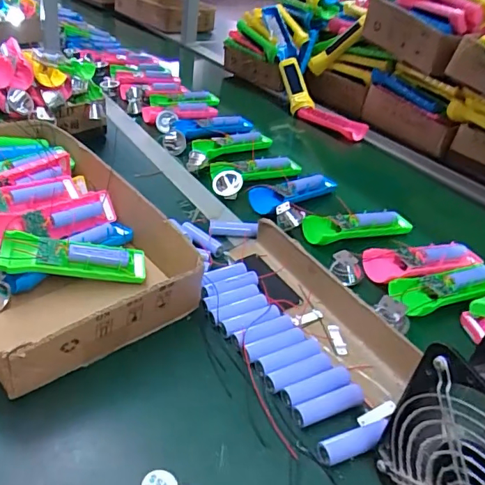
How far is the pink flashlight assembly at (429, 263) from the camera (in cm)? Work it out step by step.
Endpoints: (362, 267), (481, 259)
Physical span ~ 14.8 cm
Apparent span = sqrt((481 - 362)**2 + (267 - 259)**2) = 119 px
Focal length ~ 470 px
Depth = focal length * physical span / apparent span = 470 * 14.8 / 119 = 58.5 cm
